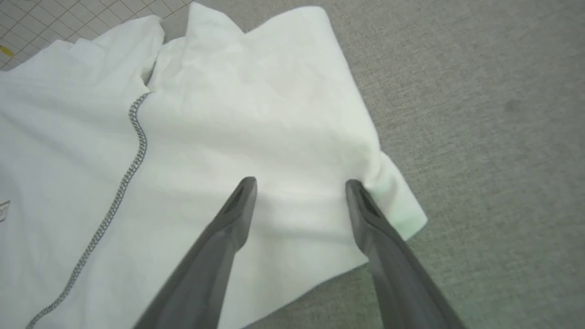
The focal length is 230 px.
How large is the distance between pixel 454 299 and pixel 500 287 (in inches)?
0.69

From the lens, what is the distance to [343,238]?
10.3 centimetres

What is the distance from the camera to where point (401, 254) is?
0.069m

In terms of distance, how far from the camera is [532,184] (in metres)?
0.089

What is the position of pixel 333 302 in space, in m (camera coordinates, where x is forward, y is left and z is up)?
(0.099, -0.018, -0.063)

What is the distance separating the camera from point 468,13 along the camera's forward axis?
4.96 inches

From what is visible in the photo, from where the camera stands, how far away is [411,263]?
65 millimetres

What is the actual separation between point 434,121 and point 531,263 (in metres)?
0.068

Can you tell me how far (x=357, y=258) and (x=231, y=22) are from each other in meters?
0.173

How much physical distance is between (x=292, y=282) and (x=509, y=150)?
0.376 feet

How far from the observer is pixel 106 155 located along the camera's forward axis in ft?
0.527

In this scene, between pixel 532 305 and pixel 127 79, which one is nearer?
pixel 532 305

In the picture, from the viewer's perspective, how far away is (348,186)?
10.3 cm

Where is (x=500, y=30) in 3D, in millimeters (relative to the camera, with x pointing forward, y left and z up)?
(117, -112, 71)

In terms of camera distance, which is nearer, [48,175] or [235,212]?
[235,212]

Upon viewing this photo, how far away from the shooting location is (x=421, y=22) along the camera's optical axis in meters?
0.132

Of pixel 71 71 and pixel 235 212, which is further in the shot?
pixel 71 71

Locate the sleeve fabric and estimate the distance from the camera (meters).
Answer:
(256, 114), 0.125 meters
